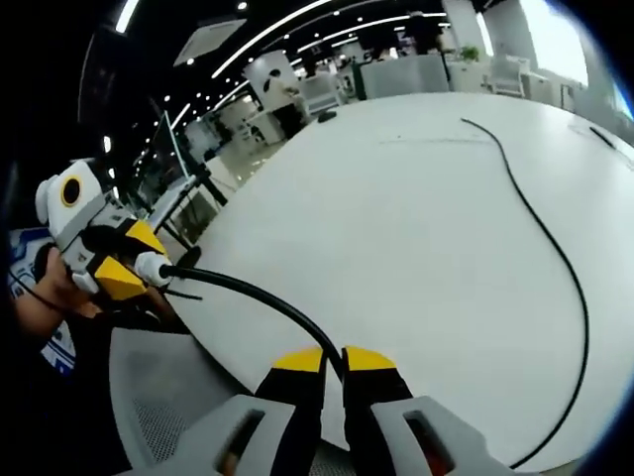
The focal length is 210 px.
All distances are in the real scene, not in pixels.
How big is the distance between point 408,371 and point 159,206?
870mm

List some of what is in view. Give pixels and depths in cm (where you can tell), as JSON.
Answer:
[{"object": "gland", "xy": [152, 269], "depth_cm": 10.1}, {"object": "cable", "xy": [256, 294]}]

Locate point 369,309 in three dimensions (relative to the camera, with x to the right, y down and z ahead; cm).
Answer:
(4.9, 7.1, 22.5)

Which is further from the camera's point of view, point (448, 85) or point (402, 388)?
point (448, 85)

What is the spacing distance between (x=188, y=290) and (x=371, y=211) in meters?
0.44

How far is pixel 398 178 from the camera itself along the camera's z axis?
1.170 ft

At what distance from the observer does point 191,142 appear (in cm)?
413.7

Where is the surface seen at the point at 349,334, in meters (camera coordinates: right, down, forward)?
(0.025, 0.097, 0.215)

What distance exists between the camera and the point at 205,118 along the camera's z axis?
166.61 inches

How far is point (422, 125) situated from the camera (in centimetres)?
48.0

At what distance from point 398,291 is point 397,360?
7.9cm

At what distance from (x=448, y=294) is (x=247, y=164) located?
4.26 metres

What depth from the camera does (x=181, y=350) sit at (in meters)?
0.27

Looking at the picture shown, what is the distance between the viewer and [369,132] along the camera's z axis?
1.859 ft

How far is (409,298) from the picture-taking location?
0.698 ft

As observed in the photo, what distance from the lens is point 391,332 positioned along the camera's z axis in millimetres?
197

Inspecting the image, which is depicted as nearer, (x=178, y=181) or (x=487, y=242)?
(x=487, y=242)

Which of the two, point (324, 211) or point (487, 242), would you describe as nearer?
point (487, 242)
